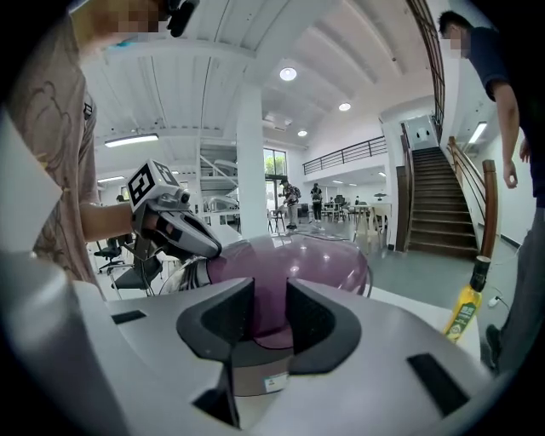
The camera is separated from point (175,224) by 168 millimeters.
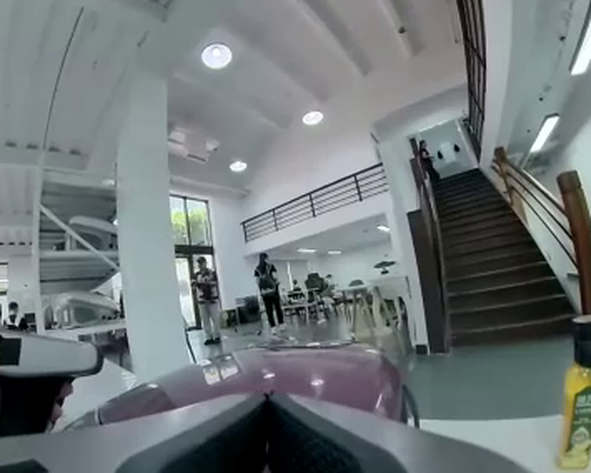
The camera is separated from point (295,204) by 7829 millimeters.
